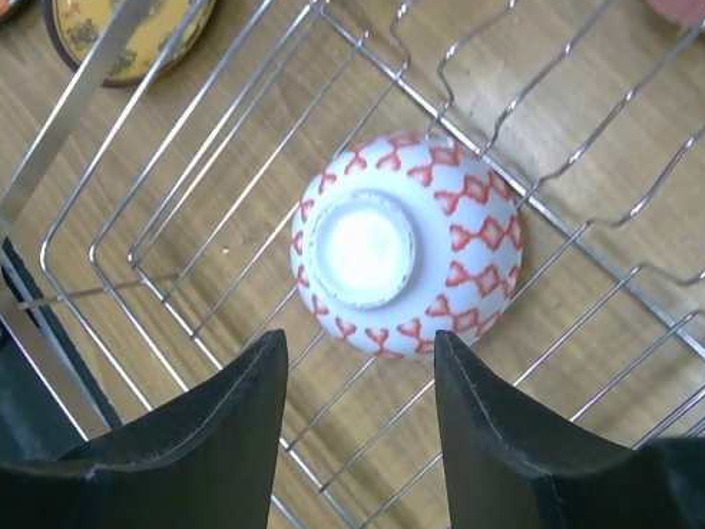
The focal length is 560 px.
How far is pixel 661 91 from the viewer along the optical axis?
266 millimetres

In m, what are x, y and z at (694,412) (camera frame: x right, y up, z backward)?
(0.166, -0.072, -0.262)

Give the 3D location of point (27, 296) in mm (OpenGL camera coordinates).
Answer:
(-246, -24, -437)

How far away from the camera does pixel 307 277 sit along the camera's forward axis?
0.26 metres

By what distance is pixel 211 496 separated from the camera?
0.281 feet

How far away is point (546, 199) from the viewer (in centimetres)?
28.9

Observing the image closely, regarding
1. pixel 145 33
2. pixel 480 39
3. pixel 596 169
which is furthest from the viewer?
pixel 145 33

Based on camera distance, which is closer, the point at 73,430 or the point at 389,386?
the point at 389,386

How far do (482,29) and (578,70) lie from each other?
2.23 inches

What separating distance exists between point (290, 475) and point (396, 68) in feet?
0.83

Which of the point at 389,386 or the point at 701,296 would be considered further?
the point at 389,386

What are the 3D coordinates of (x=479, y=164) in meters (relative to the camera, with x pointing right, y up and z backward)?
(0.059, 0.046, -0.258)

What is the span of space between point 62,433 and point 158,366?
0.10 m

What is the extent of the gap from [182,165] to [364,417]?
7.99 inches

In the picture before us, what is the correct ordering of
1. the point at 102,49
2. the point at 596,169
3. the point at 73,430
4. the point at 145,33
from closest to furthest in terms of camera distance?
the point at 102,49 → the point at 596,169 → the point at 145,33 → the point at 73,430

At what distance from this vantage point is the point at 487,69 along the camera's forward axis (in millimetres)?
300

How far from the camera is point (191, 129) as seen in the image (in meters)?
0.38

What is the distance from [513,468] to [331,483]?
302mm

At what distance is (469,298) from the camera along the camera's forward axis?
23.8cm

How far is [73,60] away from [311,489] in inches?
12.93

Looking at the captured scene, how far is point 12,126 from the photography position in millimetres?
445

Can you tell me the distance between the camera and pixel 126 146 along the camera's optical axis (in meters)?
0.40

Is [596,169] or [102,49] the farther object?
[596,169]
